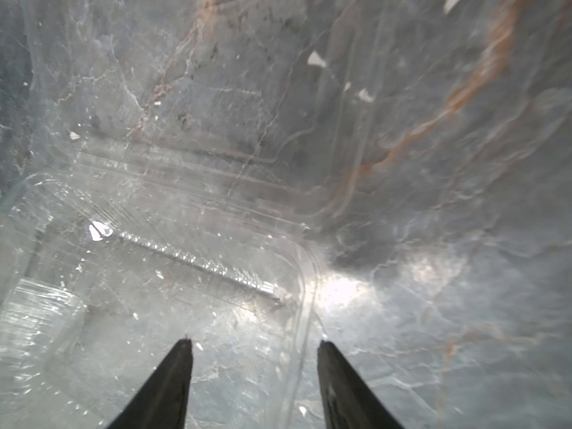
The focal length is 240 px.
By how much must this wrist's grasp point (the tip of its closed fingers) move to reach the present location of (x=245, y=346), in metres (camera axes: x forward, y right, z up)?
(0.064, -0.017, -0.032)

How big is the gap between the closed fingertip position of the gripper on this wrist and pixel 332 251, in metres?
0.06

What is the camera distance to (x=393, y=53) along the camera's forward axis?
0.10m

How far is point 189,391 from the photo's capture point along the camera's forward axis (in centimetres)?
6.4

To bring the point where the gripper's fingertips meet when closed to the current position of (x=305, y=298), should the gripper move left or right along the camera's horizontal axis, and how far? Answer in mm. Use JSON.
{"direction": "right", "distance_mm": 21}

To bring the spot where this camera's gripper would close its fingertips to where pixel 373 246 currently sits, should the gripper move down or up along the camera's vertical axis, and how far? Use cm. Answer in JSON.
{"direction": "up", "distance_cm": 3.6}

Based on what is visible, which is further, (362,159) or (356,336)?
(356,336)

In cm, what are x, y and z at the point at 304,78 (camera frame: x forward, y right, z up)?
(10.8, 0.8, 5.6)

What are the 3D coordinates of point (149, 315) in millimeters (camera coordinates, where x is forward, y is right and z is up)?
(176, -107, -73)

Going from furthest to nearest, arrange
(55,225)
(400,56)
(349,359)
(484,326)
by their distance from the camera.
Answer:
(55,225), (349,359), (484,326), (400,56)

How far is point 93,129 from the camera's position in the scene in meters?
0.14

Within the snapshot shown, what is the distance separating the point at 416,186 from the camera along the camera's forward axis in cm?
11.0

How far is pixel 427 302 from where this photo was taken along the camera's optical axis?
0.12m

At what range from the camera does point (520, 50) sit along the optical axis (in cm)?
9.2

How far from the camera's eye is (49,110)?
148 mm

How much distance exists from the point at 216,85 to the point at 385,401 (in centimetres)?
18.5

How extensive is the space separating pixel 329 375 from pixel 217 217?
9.1 cm

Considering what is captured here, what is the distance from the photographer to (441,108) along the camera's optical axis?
3.97 inches

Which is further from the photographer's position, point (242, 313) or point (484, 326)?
point (242, 313)

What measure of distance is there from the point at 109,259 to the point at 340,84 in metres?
0.19

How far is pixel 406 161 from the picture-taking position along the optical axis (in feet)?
0.35

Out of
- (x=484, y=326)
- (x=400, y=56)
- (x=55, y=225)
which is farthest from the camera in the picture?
(x=55, y=225)

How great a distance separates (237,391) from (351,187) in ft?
0.52

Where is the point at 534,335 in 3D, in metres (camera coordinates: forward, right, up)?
(0.115, 0.104, -0.048)

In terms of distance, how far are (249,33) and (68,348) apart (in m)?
0.32

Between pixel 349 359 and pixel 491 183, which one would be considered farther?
pixel 349 359
